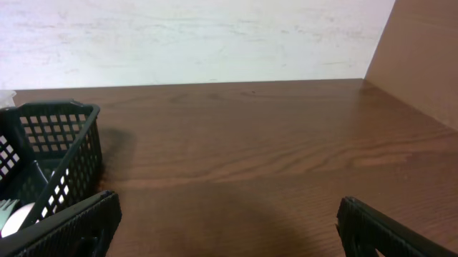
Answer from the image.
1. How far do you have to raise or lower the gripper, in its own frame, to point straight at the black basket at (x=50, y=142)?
It's 83 millimeters down in the gripper's frame.
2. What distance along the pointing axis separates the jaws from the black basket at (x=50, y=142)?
Around 213 millimeters forward.
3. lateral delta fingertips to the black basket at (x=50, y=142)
251 millimeters to the left, more or less.
